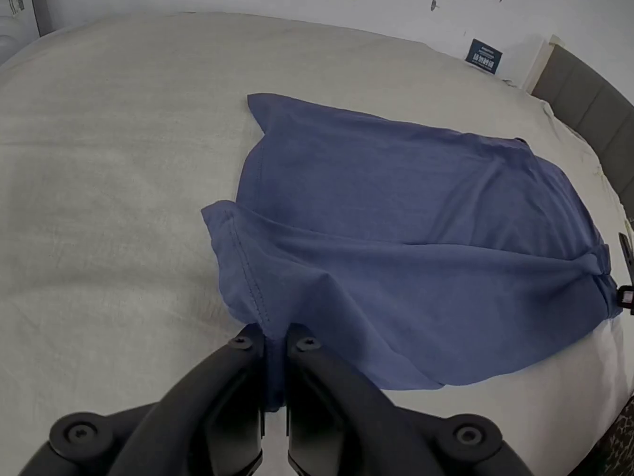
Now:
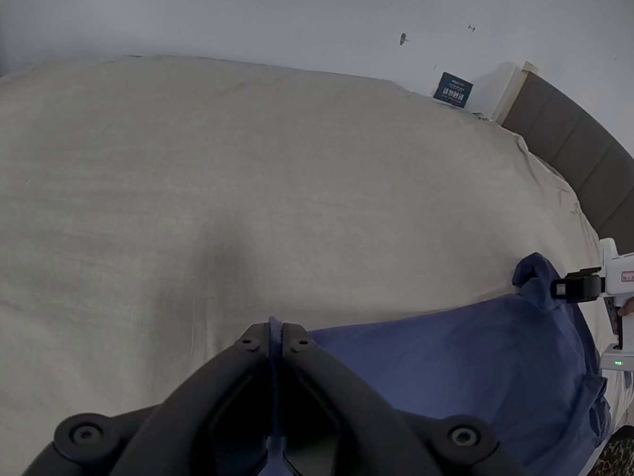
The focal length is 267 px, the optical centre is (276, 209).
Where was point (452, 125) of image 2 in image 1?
[478, 81]
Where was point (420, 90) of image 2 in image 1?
[452, 53]
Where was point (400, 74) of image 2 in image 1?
[432, 38]
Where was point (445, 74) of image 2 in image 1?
[475, 41]
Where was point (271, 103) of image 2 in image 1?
[315, 43]
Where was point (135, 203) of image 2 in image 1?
[208, 86]
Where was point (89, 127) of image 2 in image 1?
[162, 50]
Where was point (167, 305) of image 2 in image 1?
[234, 137]
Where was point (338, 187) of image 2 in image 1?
[370, 92]
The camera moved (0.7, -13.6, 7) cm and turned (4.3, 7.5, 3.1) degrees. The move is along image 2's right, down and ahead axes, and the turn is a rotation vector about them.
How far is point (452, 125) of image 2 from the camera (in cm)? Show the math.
Same point in image 1: (478, 81)
Lens distortion: too large to triangulate
Estimated depth: about 66.6 cm
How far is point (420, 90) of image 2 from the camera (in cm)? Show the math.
Same point in image 1: (452, 53)
Lens distortion: too large to triangulate
Estimated depth: about 87.7 cm
